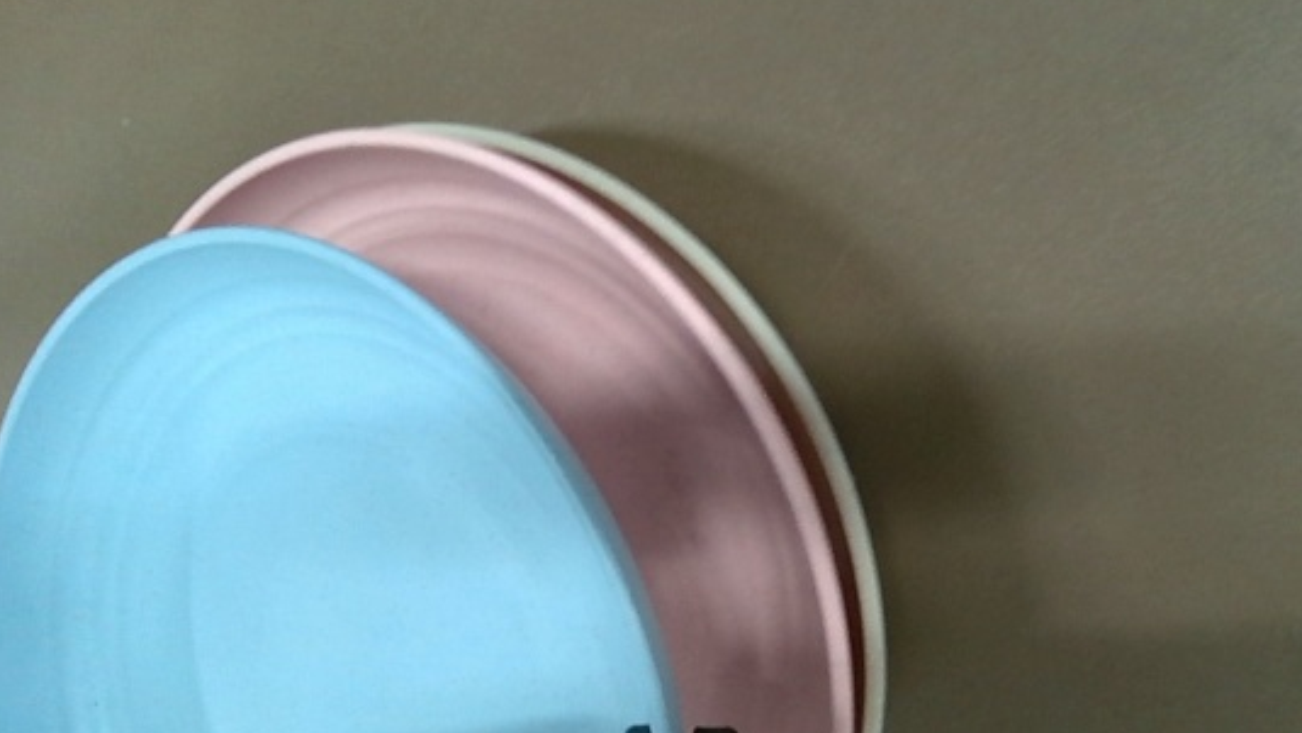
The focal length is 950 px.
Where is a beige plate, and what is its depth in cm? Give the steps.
Location: (789, 398)
Endpoints: (336, 131), (882, 701)
Span in the image = √((882 - 336)² + (701 - 131)²) = 789 px
Actual span ≈ 16.7 cm
Distance from the camera = focal length × actual span / span in the image = 950 × 16.7 / 789 = 20.1 cm
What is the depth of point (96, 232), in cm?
28.2
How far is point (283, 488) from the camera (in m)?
0.214
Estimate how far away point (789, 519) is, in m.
0.189
